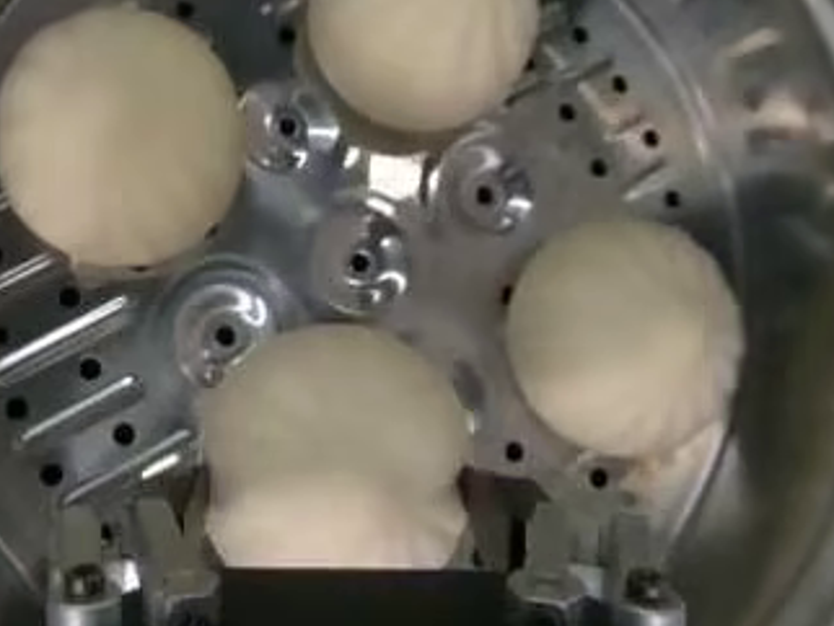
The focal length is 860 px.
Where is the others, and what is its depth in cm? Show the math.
Pixel: (120, 135)
Endpoints: (69, 16), (166, 259)
Span in pixels = √((166 - 69)² + (259 - 16)²) = 262 px
True span ≈ 7.2 cm
Distance = focal length × true span / span in pixels = 860 × 7.2 / 262 = 23.6 cm
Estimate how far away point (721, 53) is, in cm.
27.2
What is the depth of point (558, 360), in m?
0.27
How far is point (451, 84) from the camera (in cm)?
26.2
